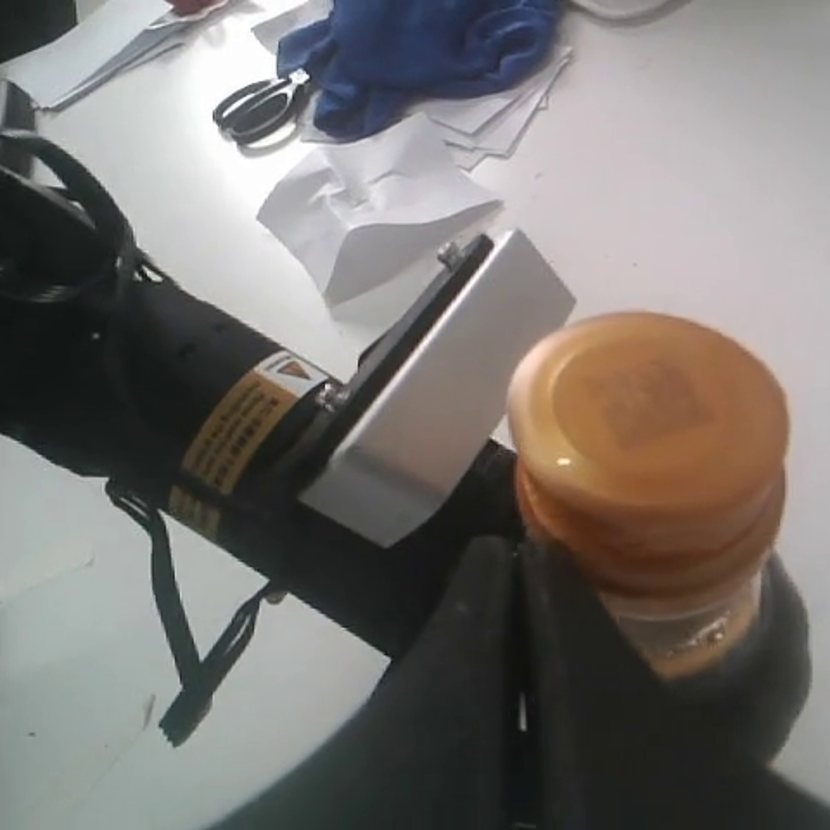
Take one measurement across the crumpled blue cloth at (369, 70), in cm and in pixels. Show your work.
Actual span ≈ 20.5 cm
Edges: (277, 70), (538, 70)
Span in the image = 538 - 277 = 261 px
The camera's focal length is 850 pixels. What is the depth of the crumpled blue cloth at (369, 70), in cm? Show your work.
Depth = focal length * actual span / span in the image = 850 * 20.5 / 261 = 66.8 cm
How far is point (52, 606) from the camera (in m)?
0.417
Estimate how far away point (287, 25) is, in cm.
71.4
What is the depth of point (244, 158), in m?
0.613
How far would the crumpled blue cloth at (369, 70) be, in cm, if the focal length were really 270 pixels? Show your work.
Depth = focal length * actual span / span in the image = 270 * 20.5 / 261 = 21.2 cm
